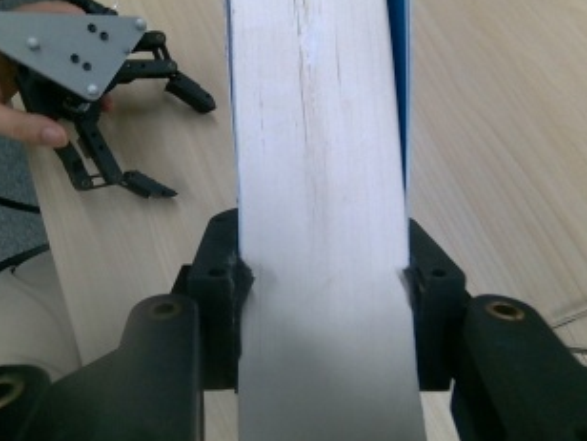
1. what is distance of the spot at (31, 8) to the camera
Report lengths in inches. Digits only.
8.9
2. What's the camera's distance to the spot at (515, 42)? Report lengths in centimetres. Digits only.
36.0
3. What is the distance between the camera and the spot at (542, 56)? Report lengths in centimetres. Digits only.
35.5
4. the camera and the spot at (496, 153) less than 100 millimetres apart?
No
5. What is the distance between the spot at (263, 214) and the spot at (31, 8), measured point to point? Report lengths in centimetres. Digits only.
23.7
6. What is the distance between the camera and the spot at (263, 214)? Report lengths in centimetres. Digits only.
8.2
